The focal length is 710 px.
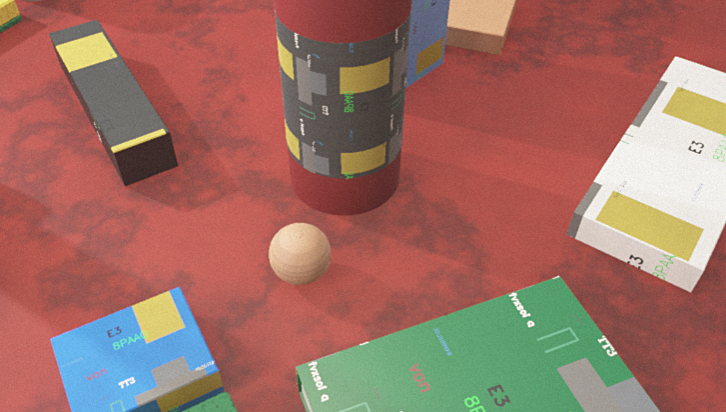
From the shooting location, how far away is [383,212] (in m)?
0.54

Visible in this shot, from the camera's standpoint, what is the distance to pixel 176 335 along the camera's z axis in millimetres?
432

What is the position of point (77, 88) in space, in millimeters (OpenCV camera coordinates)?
(-240, -99, 591)

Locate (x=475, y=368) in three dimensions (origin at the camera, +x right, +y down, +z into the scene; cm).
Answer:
(6.7, 9.6, 41.8)

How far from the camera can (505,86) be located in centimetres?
64.9

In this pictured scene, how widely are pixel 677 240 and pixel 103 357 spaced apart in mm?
386

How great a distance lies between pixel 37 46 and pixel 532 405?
0.57 meters

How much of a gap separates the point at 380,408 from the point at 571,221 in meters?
0.21

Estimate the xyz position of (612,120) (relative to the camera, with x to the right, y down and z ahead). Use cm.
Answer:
(21.7, -7.4, 61.8)

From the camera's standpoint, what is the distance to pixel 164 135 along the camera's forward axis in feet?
1.79

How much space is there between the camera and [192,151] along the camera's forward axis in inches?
23.07

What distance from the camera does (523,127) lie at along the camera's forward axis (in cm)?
61.1

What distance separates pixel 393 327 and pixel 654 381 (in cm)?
16.7

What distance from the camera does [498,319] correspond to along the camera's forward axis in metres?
0.44

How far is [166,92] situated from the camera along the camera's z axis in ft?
2.10

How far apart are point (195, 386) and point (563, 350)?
22.1 centimetres

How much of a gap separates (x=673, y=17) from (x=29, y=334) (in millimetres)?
661

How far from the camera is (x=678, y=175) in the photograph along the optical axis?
0.54 m
